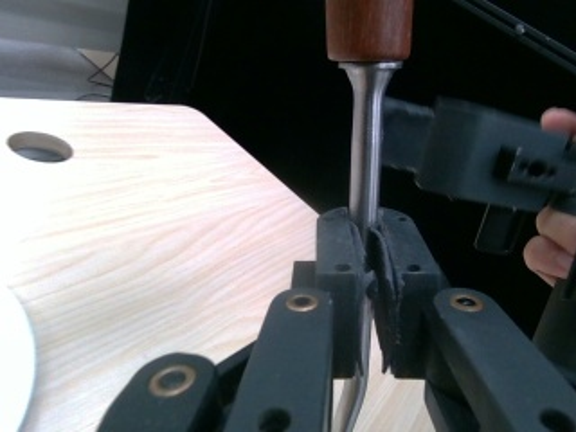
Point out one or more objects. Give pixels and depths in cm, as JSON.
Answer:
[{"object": "handle", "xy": [369, 27], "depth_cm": 8.2}]

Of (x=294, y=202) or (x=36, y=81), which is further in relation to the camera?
(x=36, y=81)

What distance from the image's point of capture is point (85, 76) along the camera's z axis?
5.745 ft

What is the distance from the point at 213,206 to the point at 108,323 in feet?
0.59

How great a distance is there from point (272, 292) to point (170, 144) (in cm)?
23.4

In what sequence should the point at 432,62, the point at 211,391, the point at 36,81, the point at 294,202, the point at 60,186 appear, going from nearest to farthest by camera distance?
1. the point at 211,391
2. the point at 60,186
3. the point at 294,202
4. the point at 432,62
5. the point at 36,81

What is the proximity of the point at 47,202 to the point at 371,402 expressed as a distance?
0.31 m

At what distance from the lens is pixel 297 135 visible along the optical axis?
130.0cm

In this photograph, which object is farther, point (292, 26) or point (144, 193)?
point (292, 26)

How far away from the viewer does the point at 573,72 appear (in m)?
0.82

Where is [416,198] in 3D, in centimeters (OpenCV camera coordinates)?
(35.9, -4.8, 105.6)

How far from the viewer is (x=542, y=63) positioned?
2.784 feet

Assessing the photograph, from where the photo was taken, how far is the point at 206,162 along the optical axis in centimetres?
48.5

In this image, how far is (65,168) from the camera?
367mm

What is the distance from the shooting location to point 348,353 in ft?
0.26

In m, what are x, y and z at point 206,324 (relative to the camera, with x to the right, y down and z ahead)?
(-0.061, 0.082, 0.301)

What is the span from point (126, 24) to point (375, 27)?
4.183 ft

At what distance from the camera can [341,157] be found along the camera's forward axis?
1222 millimetres
